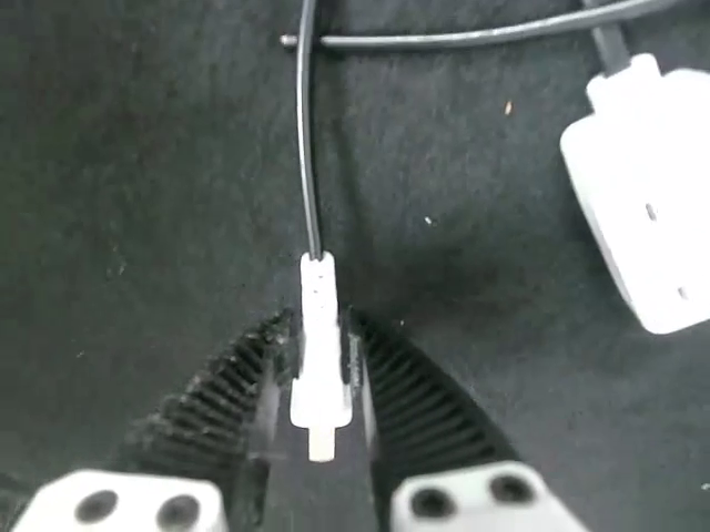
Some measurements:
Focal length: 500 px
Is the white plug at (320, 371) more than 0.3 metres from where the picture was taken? no
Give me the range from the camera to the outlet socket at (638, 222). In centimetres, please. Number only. 11.5
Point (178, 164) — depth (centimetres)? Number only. 12.6
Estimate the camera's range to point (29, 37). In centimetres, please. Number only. 11.1
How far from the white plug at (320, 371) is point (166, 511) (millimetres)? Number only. 58
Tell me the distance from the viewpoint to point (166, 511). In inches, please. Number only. 2.9
